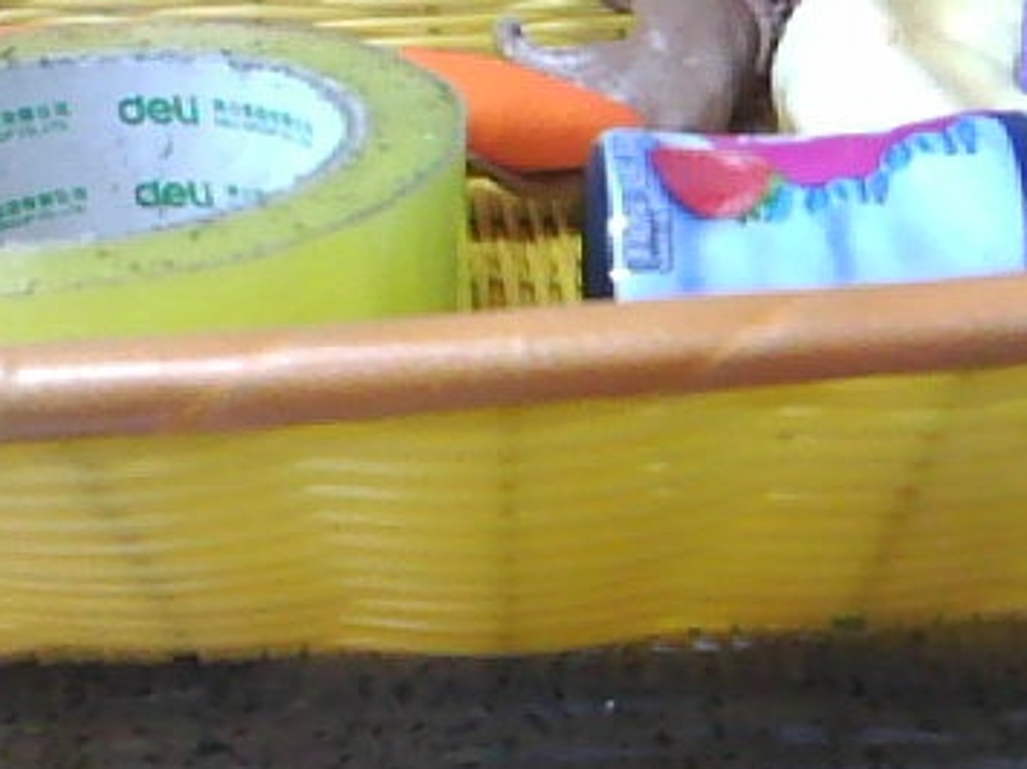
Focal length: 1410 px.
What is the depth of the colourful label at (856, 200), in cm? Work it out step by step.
Real span ≈ 5.9 cm
Edges: (607, 216), (1020, 190)
Span in pixels = √((1020 − 607)² + (216 − 190)²) = 414 px
Depth = focal length × real span / span in pixels = 1410 × 5.9 / 414 = 20.1 cm
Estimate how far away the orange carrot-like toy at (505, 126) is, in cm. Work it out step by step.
Real span ≈ 2.1 cm
Edges: (492, 165), (526, 67)
Span in pixels = √((526 − 492)² + (165 − 67)²) = 104 px
Depth = focal length × real span / span in pixels = 1410 × 2.1 / 104 = 28.5 cm
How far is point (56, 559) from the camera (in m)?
0.16
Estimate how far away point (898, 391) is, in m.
0.14
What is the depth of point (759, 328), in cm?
12.9
